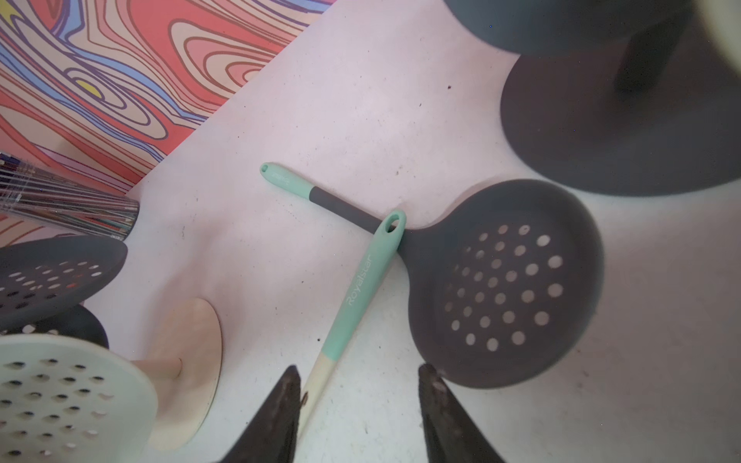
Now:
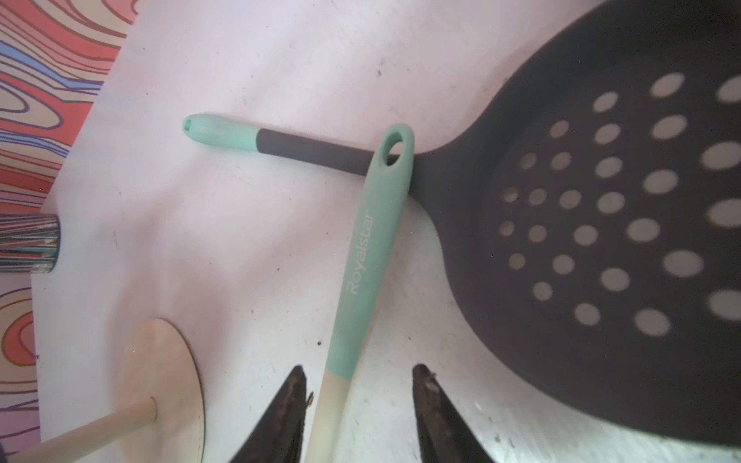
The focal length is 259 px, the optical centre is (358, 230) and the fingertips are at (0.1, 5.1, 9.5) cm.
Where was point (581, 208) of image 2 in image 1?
[481, 282]
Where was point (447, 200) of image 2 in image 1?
[419, 262]
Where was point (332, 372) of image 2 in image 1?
[325, 356]
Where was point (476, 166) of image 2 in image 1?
[440, 246]
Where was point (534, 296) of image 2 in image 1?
[451, 327]
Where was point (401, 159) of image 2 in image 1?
[396, 230]
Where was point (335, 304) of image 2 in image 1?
[335, 313]
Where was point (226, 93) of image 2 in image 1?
[296, 154]
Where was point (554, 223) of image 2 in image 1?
[469, 287]
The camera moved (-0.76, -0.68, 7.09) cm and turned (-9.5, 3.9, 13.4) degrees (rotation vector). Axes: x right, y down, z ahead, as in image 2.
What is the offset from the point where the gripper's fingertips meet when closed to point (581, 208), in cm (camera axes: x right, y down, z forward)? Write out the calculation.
Match in image 1: (481, 282)
Lens distortion: small
With the camera's turn undone = (481, 282) rotated by (9.5, -3.9, -13.4) degrees = (462, 211)
Shift in x = 462 - 581 = -119 px
Pixels from centre = 462 - 358 = 104 px
Depth = (focal length * move right - pixels from centre * move ahead) / shift = (259 * (-0.76) - 104 * 7.09) / (-119) = (-196.84 - 737.36) / (-119) = -934.2 / (-119) = 7.9 cm
Right of the camera = (x - centre x) * depth / focal length = (581 - 358) * 7.9 / 259 = 6.8 cm
Down from the camera = (y - centre y) * depth / focal length = (208 - 230) * 7.9 / 259 = -0.7 cm
From the fingertips = (right, down, depth) - fingertips = (6.8, -0.7, 7.9) - (0.1, 5.1, 9.5) = (6.7, -5.8, -1.6) cm
Would the fingertips close on that exact spot? no
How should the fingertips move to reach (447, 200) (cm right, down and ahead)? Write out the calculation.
Match in image 1: (419, 262)
Lens distortion: small
With the camera's turn undone = (419, 262) rotated by (9.5, -3.9, -13.4) degrees = (401, 206)
Shift in x = 401 - 447 = -46 px
Pixels from centre = 401 - 358 = 43 px
Depth = (focal length * move right - pixels from centre * move ahead) / shift = (259 * (-0.76) - 43 * 7.09) / (-46) = (-196.84 - 304.87) / (-46) = -501.71 / (-46) = 10.9 cm
Right of the camera = (x - centre x) * depth / focal length = (447 - 358) * 10.9 / 259 = 3.7 cm
Down from the camera = (y - centre y) * depth / focal length = (200 - 230) * 10.9 / 259 = -1.3 cm
From the fingertips = (right, down, depth) - fingertips = (3.7, -1.3, 10.9) - (0.1, 5.1, 9.5) = (3.6, -6.4, 1.4) cm
Would the fingertips close on that exact spot? no
